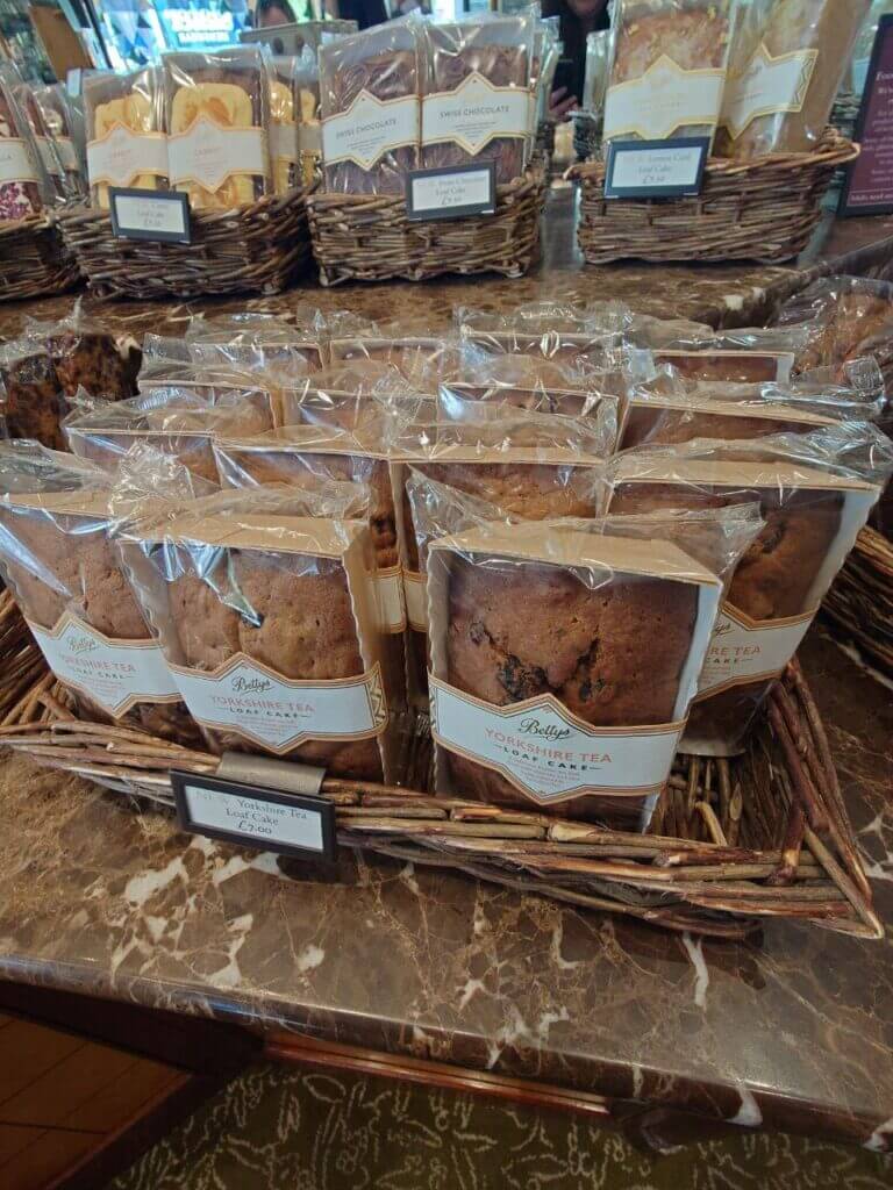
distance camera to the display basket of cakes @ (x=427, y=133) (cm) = 67.1
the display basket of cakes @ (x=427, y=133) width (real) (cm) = 20.6
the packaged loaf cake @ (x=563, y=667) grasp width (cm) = 11.5
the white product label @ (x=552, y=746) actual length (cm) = 10.7
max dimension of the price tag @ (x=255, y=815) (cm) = 7.9
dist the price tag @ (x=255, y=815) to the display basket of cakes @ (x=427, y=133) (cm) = 59.3
